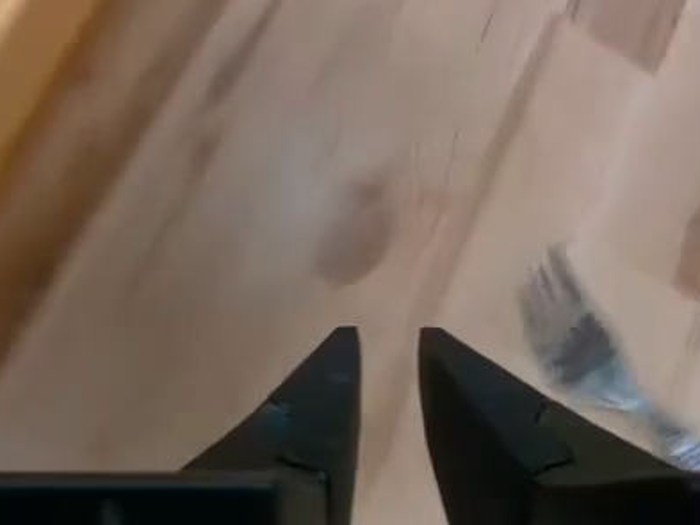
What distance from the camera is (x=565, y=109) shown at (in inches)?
7.16

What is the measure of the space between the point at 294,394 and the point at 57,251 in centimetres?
9.6

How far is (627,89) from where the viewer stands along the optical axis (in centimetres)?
18.8

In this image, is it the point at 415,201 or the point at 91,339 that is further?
the point at 415,201

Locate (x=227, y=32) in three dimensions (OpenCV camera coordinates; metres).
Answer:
(-0.034, -0.064, 0.159)

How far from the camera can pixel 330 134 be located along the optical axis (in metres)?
0.16

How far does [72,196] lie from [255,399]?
7.0cm

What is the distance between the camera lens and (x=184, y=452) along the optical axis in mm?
145

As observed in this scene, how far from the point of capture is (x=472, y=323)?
6.57 inches

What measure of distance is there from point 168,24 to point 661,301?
16.9 centimetres

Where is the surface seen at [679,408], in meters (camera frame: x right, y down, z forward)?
(0.102, 0.045, 0.179)

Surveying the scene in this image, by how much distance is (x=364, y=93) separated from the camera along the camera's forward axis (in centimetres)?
16.7

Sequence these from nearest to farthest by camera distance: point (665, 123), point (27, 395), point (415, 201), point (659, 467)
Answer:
point (659, 467)
point (27, 395)
point (415, 201)
point (665, 123)

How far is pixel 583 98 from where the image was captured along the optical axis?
0.603ft

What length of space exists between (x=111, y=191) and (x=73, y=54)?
3.8 centimetres

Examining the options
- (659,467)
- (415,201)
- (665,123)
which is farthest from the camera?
(665,123)

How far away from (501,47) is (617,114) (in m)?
0.04

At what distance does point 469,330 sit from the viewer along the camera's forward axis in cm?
16.6

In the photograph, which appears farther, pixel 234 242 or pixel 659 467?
pixel 234 242

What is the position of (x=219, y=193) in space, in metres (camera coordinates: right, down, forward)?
(-0.035, -0.019, 0.154)

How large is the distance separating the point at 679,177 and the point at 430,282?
95 millimetres

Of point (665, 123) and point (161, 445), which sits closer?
point (161, 445)

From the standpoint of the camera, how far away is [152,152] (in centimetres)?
15.1
